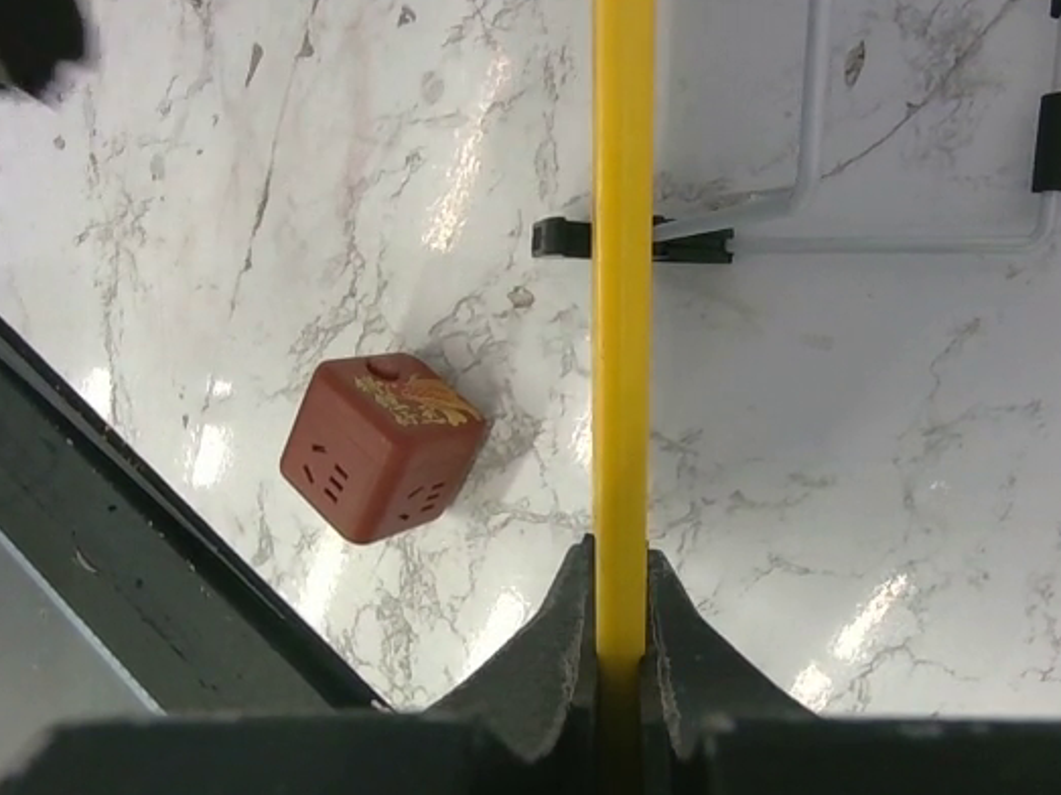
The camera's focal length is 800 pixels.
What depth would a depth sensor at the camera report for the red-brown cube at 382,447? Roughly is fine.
About 304 mm.

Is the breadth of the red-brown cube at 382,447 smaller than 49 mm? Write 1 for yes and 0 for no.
0

